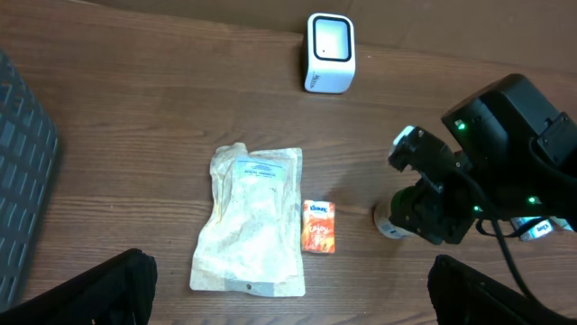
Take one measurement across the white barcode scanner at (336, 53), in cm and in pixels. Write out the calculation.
True size ≈ 9.3 cm
Endpoints: (304, 53), (354, 53)
Size in the image = 354 - 304 = 50 px
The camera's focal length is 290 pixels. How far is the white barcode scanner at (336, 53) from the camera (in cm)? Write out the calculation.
Distance from the camera = focal length × true size / size in the image = 290 × 9.3 / 50 = 53.9 cm
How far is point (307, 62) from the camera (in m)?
0.524
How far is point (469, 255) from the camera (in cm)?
49.8
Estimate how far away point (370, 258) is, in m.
0.463
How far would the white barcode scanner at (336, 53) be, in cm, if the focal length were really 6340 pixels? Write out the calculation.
Distance from the camera = focal length × true size / size in the image = 6340 × 9.3 / 50 = 1179.2 cm
